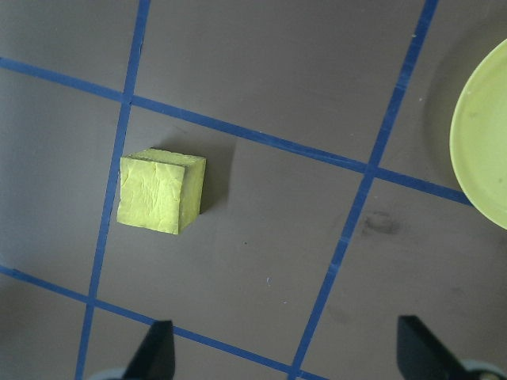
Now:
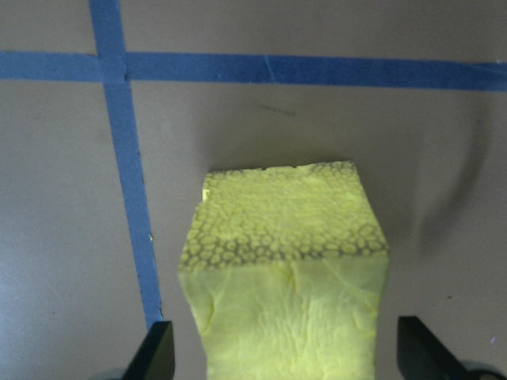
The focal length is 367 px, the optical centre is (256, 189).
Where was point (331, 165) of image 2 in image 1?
[197, 156]
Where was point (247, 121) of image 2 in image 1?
[169, 131]
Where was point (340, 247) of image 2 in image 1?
[172, 163]
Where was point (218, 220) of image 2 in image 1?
[141, 154]
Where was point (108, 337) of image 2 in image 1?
[79, 225]
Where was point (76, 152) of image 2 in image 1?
[102, 126]
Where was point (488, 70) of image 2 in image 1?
[257, 134]
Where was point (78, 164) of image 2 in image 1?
[101, 131]
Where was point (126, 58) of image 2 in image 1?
[132, 96]
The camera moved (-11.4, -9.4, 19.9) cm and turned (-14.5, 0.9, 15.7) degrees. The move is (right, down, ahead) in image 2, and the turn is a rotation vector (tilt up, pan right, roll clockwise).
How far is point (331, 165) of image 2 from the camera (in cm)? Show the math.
In image 1: (197, 156)
Lens distortion: small
With the camera's turn undone = (197, 156) rotated by (14.5, -0.9, -15.7) degrees = (168, 79)
Disparity in x = 168 - 331 = -163 px
Pixels from centre = 168 - 256 = -88 px
Depth = (focal length × move right - pixels from centre × move ahead) / disparity = (367 × (-11.4) - (-88) × 19.9) / (-163) = (-4183.8 - (-1751.2)) / (-163) = -2432.6 / (-163) = 14.9 cm
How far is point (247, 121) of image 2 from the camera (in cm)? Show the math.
In image 1: (169, 131)
Lens distortion: small
With the camera's turn undone = (169, 131) rotated by (14.5, -0.9, -15.7) degrees = (130, 60)
Disparity in x = 130 - 247 = -117 px
Pixels from centre = 130 - 256 = -126 px
Depth = (focal length × move right - pixels from centre × move ahead) / disparity = (367 × (-11.4) - (-126) × 19.9) / (-117) = (-4183.8 - (-2507.4)) / (-117) = -1676.4 / (-117) = 14.3 cm
